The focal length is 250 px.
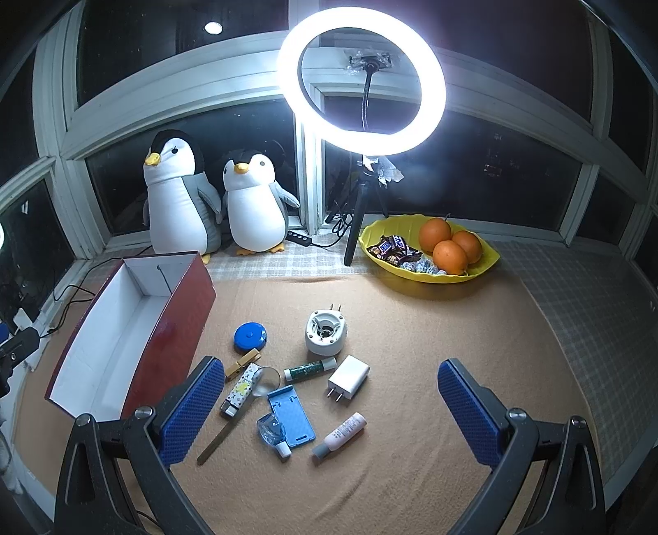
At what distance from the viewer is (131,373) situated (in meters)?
0.303

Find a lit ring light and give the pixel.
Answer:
(362,78)

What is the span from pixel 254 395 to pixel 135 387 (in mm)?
155

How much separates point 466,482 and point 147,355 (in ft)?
1.346

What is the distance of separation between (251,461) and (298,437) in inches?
2.64

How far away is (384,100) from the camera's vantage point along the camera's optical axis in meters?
0.412

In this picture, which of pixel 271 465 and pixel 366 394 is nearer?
pixel 271 465

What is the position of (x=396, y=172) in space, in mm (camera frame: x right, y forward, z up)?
(125, 437, 215)

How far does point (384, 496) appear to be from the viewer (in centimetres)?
20.8

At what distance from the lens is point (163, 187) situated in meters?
0.400

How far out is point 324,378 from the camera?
32.7cm

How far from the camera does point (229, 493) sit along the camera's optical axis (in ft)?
0.666

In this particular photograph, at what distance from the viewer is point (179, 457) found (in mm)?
62

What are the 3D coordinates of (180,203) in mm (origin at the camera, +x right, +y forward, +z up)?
(-302, 428, 166)

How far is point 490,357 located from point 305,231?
479 mm

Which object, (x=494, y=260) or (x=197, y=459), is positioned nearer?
(x=197, y=459)

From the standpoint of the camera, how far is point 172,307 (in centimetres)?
29.2

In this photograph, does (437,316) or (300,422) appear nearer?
(300,422)
